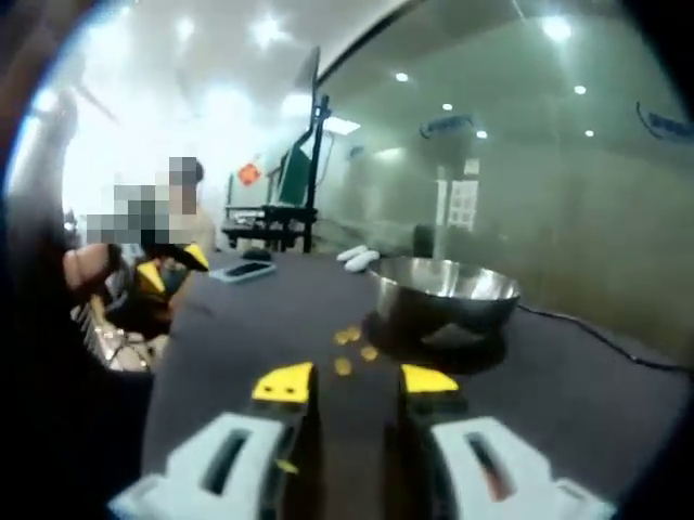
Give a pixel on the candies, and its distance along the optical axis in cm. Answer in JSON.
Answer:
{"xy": [369, 353], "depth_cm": 24.0}

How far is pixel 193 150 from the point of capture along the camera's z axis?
2404 millimetres

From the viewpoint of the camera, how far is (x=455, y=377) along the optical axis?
199mm

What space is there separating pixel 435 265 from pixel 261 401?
0.329 metres

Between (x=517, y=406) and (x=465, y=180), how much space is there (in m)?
0.649

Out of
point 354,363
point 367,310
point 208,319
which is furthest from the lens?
point 367,310

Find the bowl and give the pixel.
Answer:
(445,296)

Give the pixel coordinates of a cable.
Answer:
[591, 328]

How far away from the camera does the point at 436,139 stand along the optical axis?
2.288 feet

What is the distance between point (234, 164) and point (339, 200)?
2.669 metres

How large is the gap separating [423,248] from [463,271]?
0.496m

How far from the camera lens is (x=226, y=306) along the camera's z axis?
0.305 meters

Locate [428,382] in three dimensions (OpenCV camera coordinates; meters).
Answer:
(0.031, 0.052, 0.086)

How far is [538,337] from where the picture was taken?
0.899 feet

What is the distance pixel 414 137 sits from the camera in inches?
31.10

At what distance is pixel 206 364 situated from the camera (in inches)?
6.81

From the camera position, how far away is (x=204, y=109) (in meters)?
2.176

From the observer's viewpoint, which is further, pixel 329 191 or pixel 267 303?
pixel 329 191

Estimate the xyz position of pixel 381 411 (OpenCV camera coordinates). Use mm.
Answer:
(20, 119, 155)

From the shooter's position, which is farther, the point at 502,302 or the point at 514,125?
the point at 514,125
